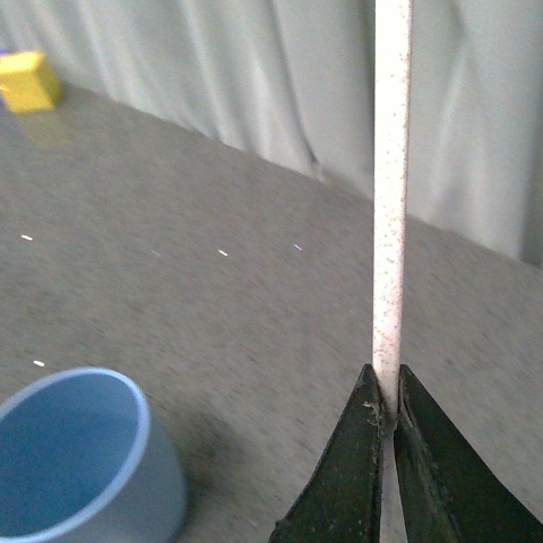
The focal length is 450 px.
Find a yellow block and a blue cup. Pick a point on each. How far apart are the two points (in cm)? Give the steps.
Yellow block: at (23, 76), depth ≈ 66.0 cm
Blue cup: at (118, 492), depth ≈ 18.5 cm
Gap across the image ≈ 53.7 cm
Depth gap = 66.0 - 18.5 = 47.5 cm
Distance = sqrt(gap across the image^2 + depth gap^2) = sqrt(53.7^2 + 47.5^2) = 71.7 cm
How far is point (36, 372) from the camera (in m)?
0.35
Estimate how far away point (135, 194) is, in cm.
51.8
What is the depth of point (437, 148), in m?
0.41
